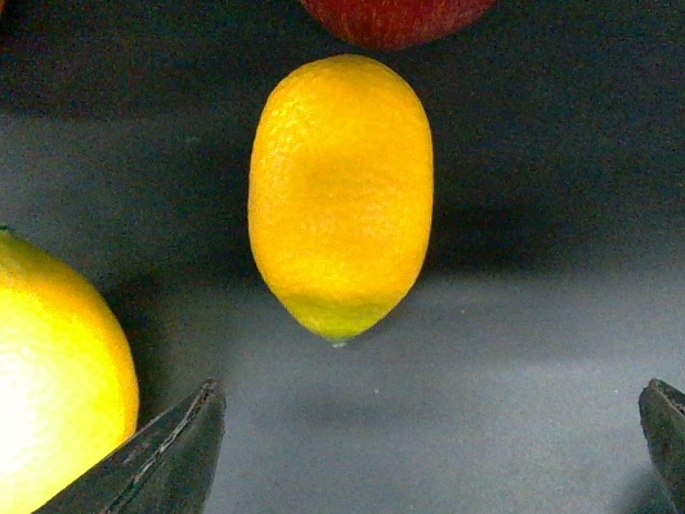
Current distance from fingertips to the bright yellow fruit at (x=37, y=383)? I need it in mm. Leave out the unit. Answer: 95
